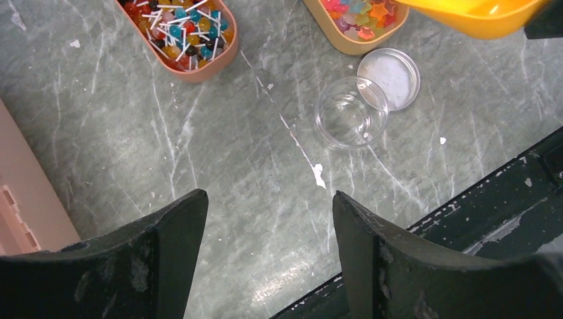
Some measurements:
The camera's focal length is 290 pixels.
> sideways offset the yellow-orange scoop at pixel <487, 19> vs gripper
Close to 15.5 cm right.
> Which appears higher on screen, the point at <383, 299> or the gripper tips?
The gripper tips are higher in the shot.
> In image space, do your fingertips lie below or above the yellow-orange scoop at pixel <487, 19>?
The fingertips appear below the yellow-orange scoop at pixel <487, 19> in the 2D image.
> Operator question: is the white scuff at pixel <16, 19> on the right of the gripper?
No.
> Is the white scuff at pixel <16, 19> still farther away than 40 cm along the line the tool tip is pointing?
No.
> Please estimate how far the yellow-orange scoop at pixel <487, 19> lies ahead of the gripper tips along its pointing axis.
13.1 cm.
